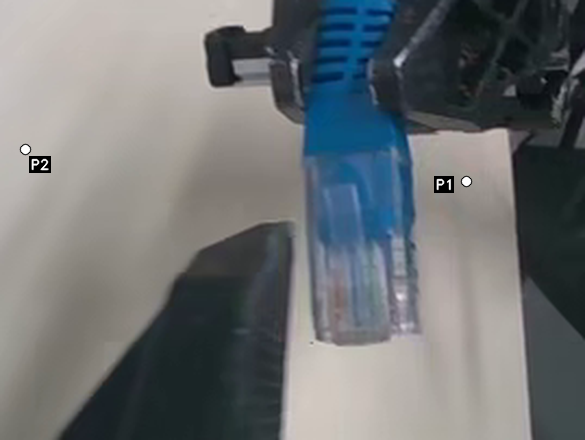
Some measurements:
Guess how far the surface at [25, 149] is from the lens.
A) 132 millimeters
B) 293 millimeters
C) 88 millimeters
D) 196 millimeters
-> B)
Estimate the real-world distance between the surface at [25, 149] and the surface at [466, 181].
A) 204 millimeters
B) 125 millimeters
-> A)
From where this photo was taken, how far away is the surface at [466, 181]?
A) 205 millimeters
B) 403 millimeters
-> B)
